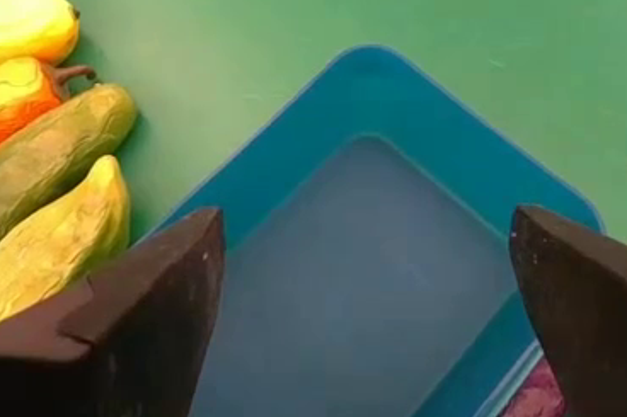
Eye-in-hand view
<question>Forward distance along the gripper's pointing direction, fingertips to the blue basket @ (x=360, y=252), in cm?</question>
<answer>13.6 centimeters.</answer>
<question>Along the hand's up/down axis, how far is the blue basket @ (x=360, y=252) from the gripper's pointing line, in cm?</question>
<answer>Down: 9.3 centimeters.</answer>
